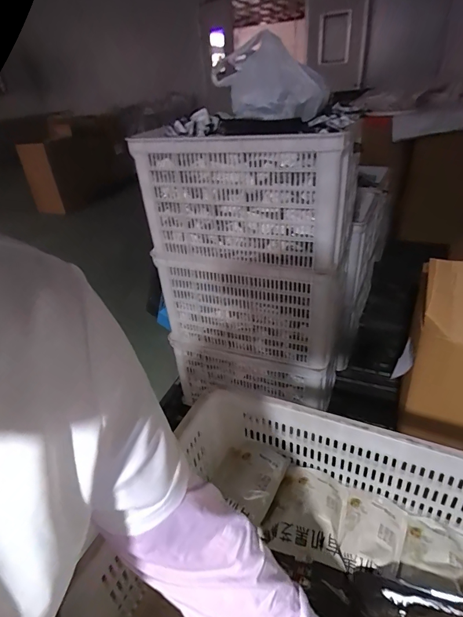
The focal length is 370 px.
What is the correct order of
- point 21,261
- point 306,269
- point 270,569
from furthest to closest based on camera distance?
1. point 306,269
2. point 270,569
3. point 21,261

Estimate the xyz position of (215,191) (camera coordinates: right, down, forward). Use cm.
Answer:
(-4.2, -31.8, 98.8)

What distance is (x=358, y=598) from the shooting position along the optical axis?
50.6cm

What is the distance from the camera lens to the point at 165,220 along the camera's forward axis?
43.53 inches

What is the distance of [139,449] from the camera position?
0.814 ft

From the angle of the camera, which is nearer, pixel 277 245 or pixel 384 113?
pixel 277 245

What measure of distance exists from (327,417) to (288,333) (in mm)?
534

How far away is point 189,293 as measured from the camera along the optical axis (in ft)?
4.032

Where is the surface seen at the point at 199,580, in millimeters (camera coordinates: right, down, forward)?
(-28, 236, 318)

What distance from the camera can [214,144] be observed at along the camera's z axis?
36.48 inches

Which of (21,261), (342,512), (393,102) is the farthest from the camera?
(393,102)

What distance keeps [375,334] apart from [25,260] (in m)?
1.889

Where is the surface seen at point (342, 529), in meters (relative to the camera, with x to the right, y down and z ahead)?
(0.184, 0.366, 0.609)

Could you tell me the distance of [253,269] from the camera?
1082 mm

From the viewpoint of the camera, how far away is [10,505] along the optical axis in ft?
0.578

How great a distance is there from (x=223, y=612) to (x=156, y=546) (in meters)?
0.106

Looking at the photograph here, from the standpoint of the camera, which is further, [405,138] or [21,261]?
[405,138]

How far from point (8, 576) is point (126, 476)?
0.260ft

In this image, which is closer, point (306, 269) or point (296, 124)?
point (296, 124)

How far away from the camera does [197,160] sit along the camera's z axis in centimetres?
96.8

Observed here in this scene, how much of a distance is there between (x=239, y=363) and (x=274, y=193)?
2.011 feet

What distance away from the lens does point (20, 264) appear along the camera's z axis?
191 millimetres

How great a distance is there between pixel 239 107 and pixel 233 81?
12.2cm
